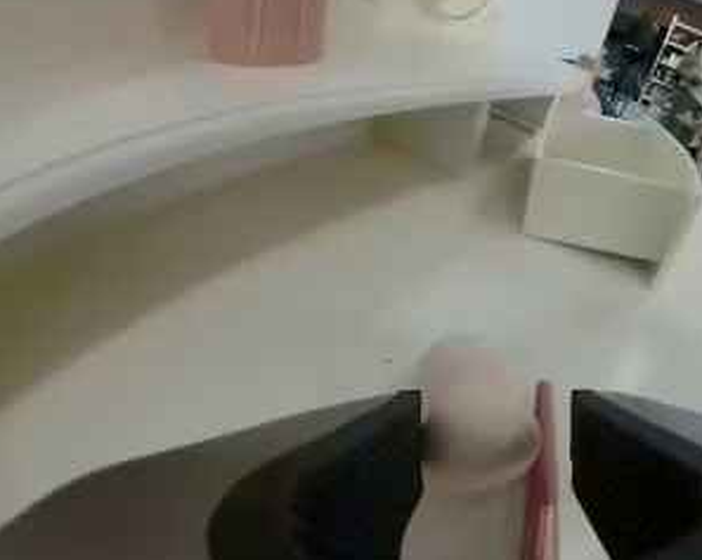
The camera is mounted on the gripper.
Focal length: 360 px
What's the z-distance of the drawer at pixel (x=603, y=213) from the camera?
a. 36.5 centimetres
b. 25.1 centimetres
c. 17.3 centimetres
c
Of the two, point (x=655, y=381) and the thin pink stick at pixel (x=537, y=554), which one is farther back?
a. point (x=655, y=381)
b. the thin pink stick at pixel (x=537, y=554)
a
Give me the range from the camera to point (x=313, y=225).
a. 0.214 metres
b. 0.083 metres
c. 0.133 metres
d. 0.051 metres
a
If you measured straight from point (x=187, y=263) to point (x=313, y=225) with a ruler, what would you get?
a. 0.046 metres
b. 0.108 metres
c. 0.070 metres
c
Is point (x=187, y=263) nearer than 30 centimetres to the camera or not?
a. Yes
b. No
a
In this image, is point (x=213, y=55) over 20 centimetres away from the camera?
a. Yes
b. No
b
